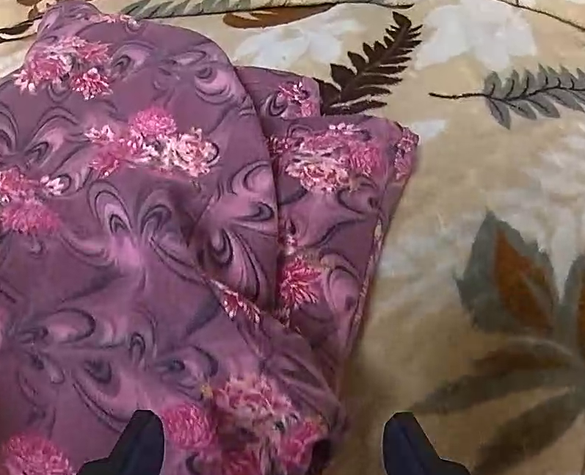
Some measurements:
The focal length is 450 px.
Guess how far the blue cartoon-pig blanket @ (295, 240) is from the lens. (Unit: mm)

Not visible

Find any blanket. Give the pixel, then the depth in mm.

(554, 239), 215 mm

